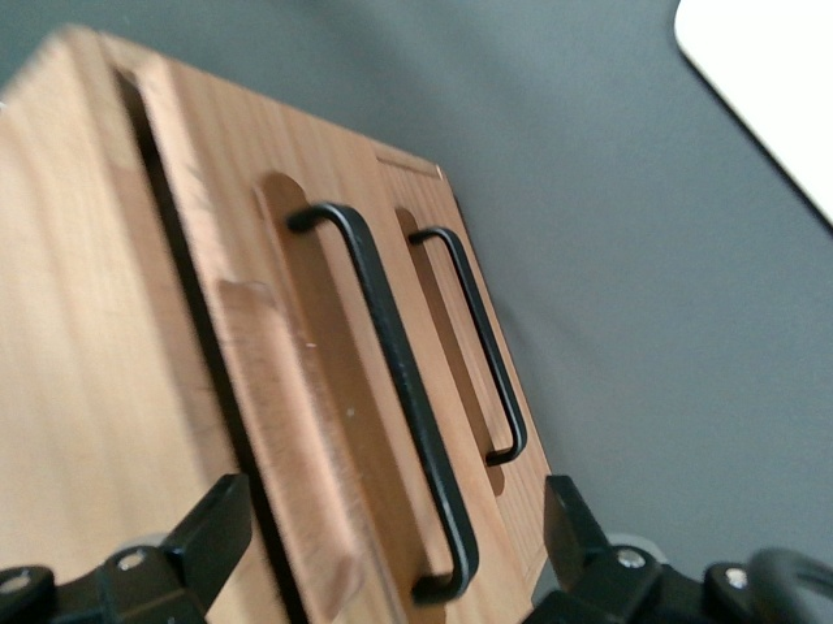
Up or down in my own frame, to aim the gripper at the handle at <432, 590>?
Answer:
Down.
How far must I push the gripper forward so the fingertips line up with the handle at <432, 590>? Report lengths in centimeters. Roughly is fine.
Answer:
3 cm.
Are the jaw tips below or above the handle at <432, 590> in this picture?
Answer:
Above.
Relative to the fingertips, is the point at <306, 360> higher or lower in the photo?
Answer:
Higher.
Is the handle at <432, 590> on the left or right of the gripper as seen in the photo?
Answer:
Right.
